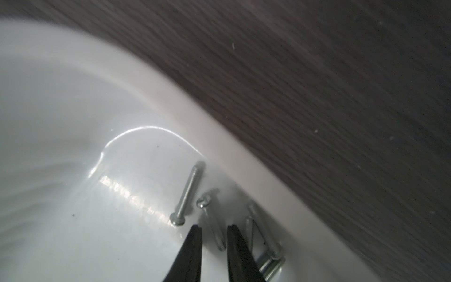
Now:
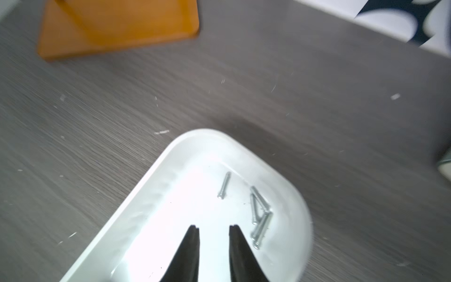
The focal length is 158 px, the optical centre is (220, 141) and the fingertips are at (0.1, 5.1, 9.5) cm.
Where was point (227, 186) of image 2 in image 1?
[193, 196]
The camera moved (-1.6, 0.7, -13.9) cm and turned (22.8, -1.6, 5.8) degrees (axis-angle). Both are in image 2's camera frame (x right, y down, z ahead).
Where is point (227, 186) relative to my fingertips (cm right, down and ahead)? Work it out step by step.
Match in image 1: (193, 196)
Lens distortion: small
Corrected for the turn = (193, 196) rotated by (-22.8, 1.6, -5.8) degrees = (202, 286)
Shift in y = 286 - 186 = 100 px
Pixels from centre = 286 - 141 = 145 px
Depth = (focal length * move down - pixels from centre * move ahead) / shift = (158 * 0.7 - 145 * (-13.9)) / 100 = (110.6 - (-2015.5)) / 100 = 2126.1 / 100 = 21.3 cm
Right of the camera: about 0.9 cm
Down from the camera: about 5.6 cm
From the fingertips = (right, down, depth) - fingertips = (0.9, 5.6, 21.3) - (0.1, 5.1, 9.5) = (0.8, 0.5, 11.8) cm
Between the fingers? no
